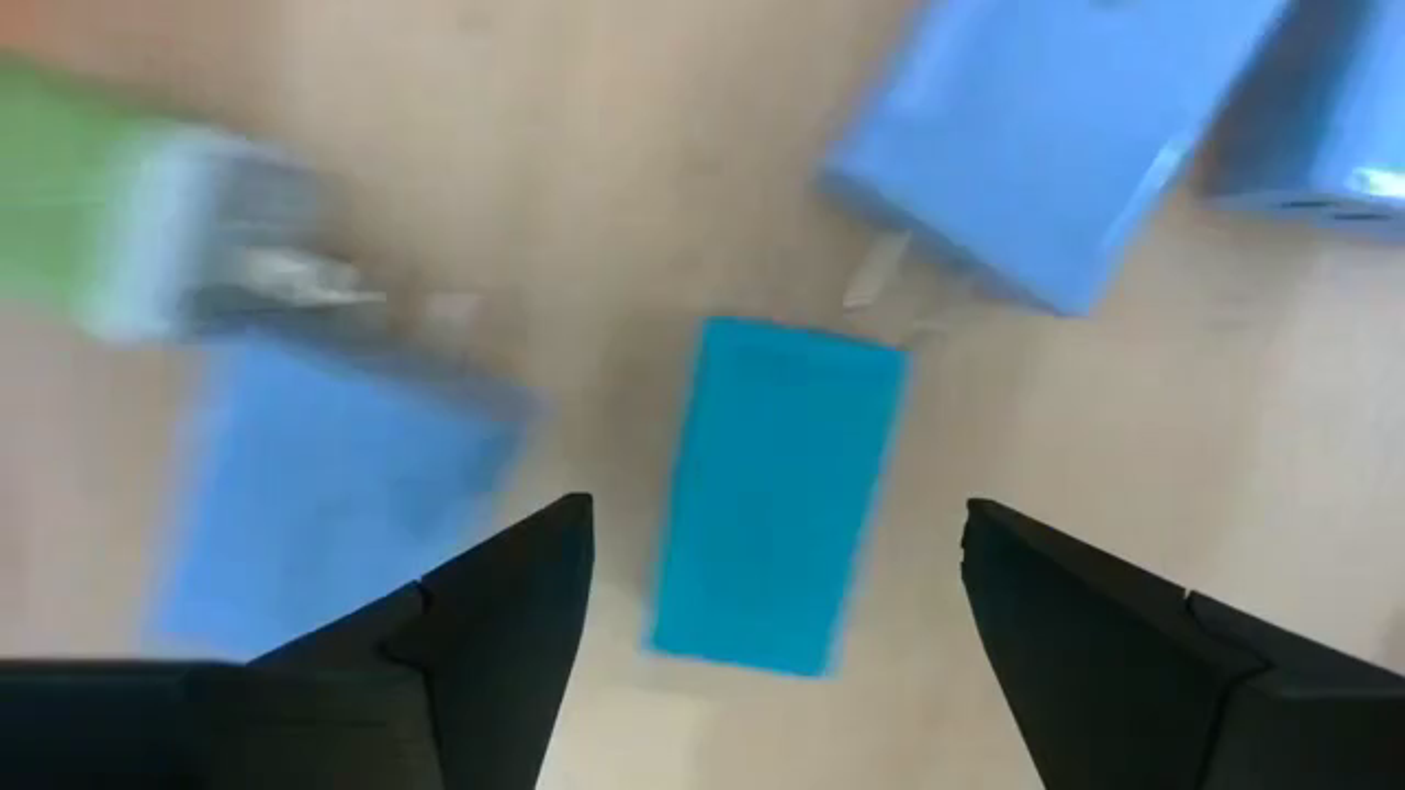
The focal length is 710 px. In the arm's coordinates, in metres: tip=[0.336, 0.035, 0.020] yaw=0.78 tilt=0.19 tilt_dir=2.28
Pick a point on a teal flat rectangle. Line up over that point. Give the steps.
Teal flat rectangle: pixel (773, 494)
Where the gripper would land: (769, 505)
Offset right in the picture ≈ 0.001 m
Offset up in the picture ≈ 0.001 m
Picture right, in the arm's axes = (cos(yaw), sin(yaw)) = (cos(0.78), sin(0.78)) = (0.711, 0.703)
Picture up, in the arm's axes = (-sin(yaw), cos(yaw)) = (-0.703, 0.711)
Move = offset right * picture right + offset up * picture up = 0.001 * (0.711, 0.703) + 0.001 * (-0.703, 0.711) = (0.000, 0.001) m
Goal = tip + move = (0.336, 0.035) + (0.000, 0.001) = (0.336, 0.036) m
Distance to move = sqrt(0.000^2 + 0.001^2) = 0.001 m
Lined up before moving (within 0.02 m)? 0.001 < 0.02, so yes
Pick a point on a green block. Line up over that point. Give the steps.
Green block: pixel (80, 209)
Where the gripper would land: (769, 505)
Offset right in the picture ≈ -0.093 m
Offset up in the picture ≈ 0.047 m
Picture right, in the arm's axes = (cos(yaw), sin(yaw)) = (cos(0.78), sin(0.78)) = (0.711, 0.703)
Picture up, in the arm's axes = (-sin(yaw), cos(yaw)) = (-0.703, 0.711)
Move = offset right * picture right + offset up * picture up = -0.093 * (0.711, 0.703) + 0.047 * (-0.703, 0.711) = (-0.099, -0.032) m
Goal = tip + move = (0.336, 0.035) + (-0.099, -0.032) = (0.237, 0.003) m
Distance to move = sqrt((-0.099)^2 + (-0.032)^2) = 0.104 m
Lined up before moving (within 0.02 m)? 0.104 >= 0.02, so no
